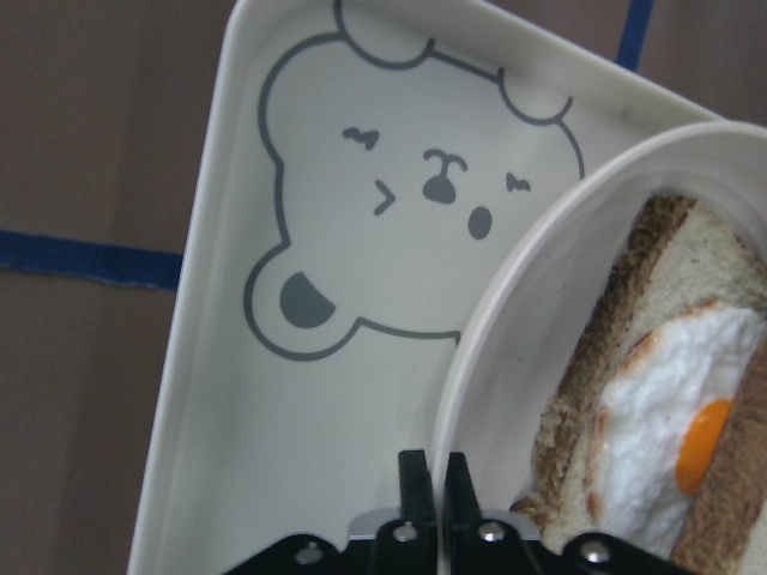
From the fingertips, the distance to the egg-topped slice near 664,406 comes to 7.4 cm.
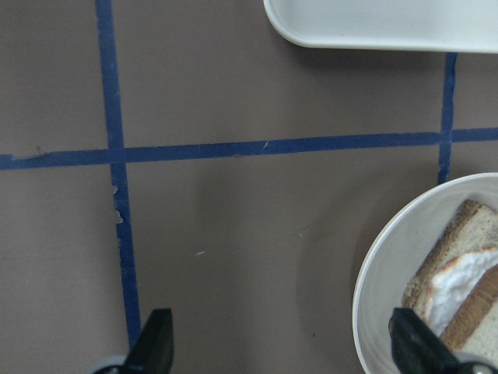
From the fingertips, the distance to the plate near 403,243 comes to 15.9 cm.
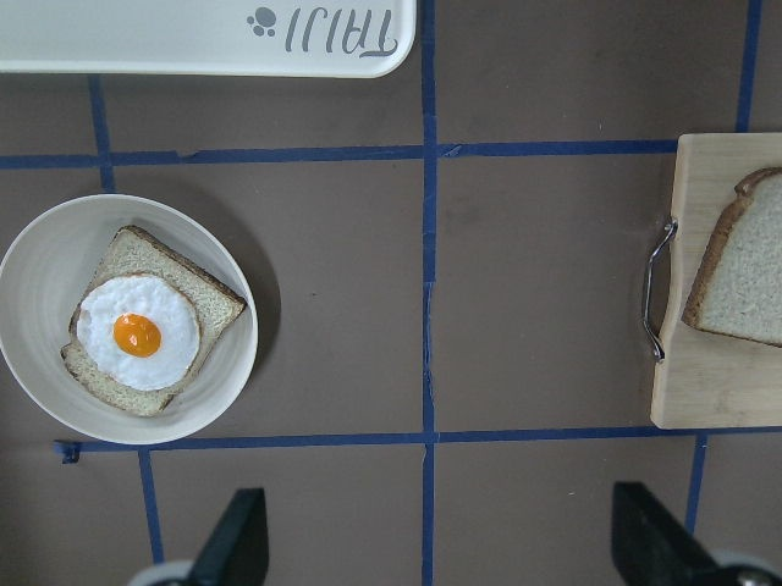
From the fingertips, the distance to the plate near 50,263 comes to 39.7 cm.
